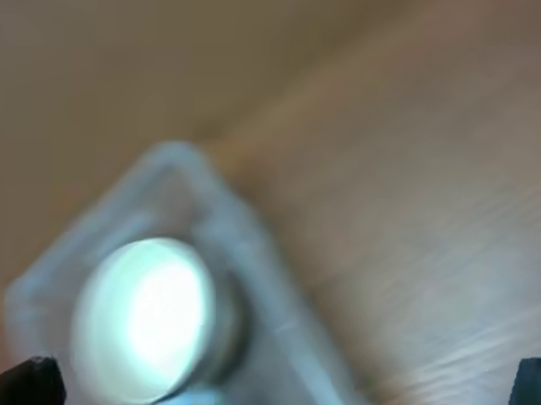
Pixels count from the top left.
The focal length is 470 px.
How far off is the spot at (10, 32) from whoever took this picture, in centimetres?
Approximately 42.6 centimetres.

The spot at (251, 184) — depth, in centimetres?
Its depth is about 59.4 centimetres.

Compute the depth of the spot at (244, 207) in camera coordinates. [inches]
That's 23.2 inches.

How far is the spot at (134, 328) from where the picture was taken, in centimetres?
The depth is 54.9 centimetres.

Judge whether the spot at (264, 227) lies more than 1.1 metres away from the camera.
nope

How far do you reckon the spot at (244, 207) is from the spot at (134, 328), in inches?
roughly 7.6 inches

